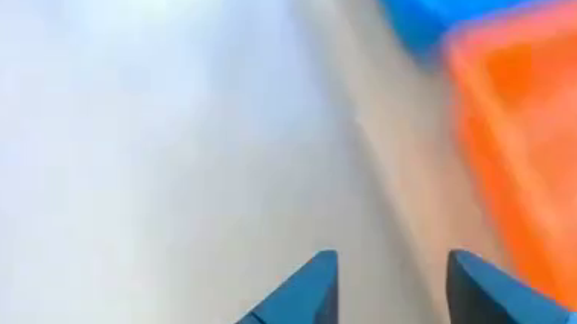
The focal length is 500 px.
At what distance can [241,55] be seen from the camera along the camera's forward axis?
303 mm

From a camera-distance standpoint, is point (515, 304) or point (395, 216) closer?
point (515, 304)

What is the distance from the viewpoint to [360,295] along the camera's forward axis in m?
0.258

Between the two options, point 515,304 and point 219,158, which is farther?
point 219,158

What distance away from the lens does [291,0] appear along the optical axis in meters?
0.312

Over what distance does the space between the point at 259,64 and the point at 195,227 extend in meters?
0.102

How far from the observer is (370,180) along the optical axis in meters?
0.277

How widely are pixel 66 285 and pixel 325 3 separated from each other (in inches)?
8.49

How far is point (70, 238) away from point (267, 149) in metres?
0.114

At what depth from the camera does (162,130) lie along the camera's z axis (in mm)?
292

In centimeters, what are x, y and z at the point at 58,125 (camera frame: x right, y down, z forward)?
(-12.6, -1.9, 29.6)

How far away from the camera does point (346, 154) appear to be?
28.2 cm

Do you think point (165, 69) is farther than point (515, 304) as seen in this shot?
Yes

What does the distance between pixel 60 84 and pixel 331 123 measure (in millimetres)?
155

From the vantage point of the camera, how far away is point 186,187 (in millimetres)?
282

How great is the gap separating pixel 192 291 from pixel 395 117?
0.485 feet

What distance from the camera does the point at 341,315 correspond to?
254 mm

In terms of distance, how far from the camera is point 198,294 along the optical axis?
10.42 inches

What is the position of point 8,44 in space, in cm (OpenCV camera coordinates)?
(-15.8, -6.6, 31.1)

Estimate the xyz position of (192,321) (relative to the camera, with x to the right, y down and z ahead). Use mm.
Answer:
(-49, 83, 261)

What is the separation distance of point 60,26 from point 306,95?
149 millimetres
